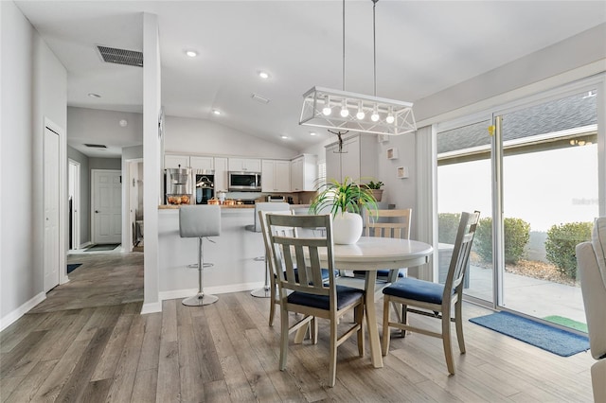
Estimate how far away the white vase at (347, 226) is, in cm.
241.2
